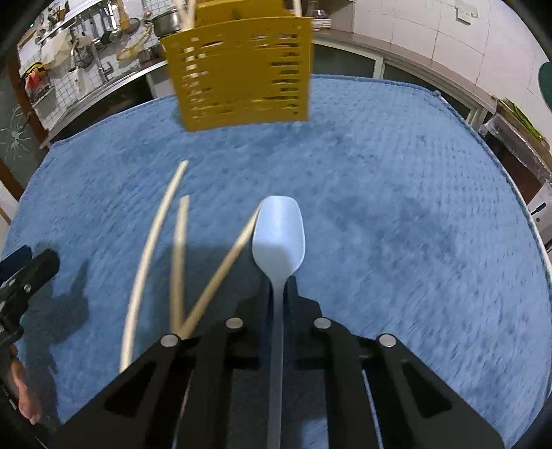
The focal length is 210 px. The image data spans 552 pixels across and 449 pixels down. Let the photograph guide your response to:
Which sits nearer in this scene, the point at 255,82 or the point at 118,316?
the point at 118,316

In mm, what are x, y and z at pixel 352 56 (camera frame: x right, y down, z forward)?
(387, -867, 773)

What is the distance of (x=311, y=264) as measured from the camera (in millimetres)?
138

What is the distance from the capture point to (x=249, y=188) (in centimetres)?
17.4

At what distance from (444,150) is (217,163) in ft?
0.954

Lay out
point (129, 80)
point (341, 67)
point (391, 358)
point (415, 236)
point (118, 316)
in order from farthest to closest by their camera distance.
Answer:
point (341, 67)
point (129, 80)
point (415, 236)
point (118, 316)
point (391, 358)

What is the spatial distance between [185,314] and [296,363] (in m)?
0.086

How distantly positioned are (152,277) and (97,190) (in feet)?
0.533

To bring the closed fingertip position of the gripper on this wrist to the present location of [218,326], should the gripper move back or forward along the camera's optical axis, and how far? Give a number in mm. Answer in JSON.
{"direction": "back", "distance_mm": 54}

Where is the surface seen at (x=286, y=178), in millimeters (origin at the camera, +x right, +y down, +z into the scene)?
(8, -41, 178)

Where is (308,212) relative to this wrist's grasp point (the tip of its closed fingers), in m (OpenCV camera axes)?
(0.023, -0.048, 0.030)

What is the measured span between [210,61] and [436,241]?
0.269 metres

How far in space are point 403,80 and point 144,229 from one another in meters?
1.083

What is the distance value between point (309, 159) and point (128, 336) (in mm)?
212

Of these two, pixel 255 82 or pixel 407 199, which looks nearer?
pixel 407 199

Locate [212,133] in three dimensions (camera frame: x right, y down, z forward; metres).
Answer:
(-0.075, -0.109, 0.223)

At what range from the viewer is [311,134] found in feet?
0.699

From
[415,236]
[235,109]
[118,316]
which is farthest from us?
[235,109]

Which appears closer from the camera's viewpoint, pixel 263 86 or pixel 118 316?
pixel 118 316

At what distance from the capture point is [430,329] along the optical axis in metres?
0.106

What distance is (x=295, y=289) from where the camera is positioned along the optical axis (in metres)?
0.107

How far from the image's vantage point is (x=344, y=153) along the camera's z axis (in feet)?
0.642

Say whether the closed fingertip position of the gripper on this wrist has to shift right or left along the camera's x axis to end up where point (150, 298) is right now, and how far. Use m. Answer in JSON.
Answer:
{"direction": "left", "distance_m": 0.090}

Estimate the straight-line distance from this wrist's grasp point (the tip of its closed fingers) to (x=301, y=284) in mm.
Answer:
15

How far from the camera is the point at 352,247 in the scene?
5.61 inches

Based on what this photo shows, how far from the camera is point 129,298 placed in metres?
0.124

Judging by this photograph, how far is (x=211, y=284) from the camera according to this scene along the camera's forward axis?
129mm
